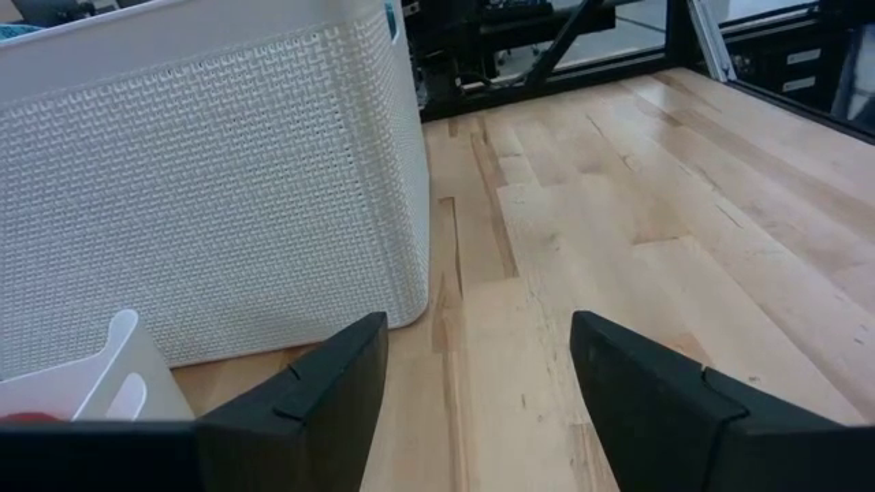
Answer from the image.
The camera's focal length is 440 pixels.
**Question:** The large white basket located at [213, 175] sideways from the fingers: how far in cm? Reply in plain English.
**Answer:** For the large white basket located at [213, 175]: 14.1 centimetres to the left.

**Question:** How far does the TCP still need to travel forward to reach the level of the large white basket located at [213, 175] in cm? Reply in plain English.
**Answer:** Looks like 15.4 centimetres.

